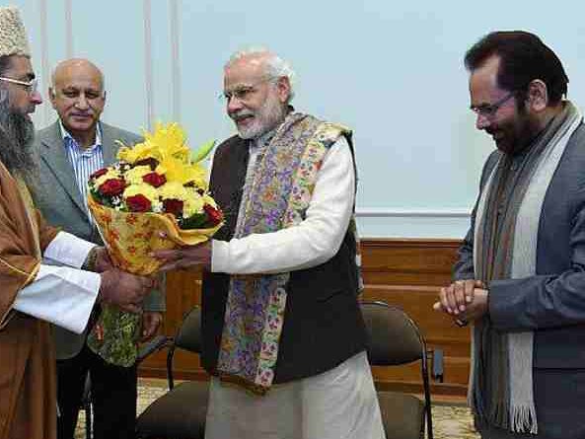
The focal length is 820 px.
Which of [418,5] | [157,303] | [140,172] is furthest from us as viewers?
[418,5]

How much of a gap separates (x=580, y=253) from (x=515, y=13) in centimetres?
297

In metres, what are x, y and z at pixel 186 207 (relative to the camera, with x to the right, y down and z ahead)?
(-0.29, -0.03, 2.20)

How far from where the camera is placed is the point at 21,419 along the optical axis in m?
2.32

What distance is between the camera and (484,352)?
2.26 metres

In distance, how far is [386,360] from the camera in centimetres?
339

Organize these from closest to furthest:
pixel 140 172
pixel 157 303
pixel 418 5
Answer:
pixel 140 172, pixel 157 303, pixel 418 5

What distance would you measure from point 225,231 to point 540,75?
1.05 meters

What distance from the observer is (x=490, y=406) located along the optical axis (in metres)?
2.22

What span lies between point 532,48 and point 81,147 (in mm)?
1969

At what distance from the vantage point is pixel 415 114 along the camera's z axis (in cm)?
486

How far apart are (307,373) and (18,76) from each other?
1.23 m

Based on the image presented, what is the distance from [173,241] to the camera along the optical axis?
7.48 feet

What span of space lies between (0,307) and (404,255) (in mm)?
3109

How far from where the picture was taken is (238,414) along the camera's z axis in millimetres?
2572

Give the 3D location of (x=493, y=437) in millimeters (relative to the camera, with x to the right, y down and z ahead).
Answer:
(554, 600, 2269)

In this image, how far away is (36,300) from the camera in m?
2.21

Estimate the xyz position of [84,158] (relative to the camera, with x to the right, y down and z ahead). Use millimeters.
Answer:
(-869, -256, 3377)

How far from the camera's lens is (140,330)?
10.2ft

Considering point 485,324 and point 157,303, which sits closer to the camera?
point 485,324

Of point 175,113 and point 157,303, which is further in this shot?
point 175,113

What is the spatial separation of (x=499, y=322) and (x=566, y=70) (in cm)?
293

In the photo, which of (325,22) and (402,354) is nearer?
(402,354)
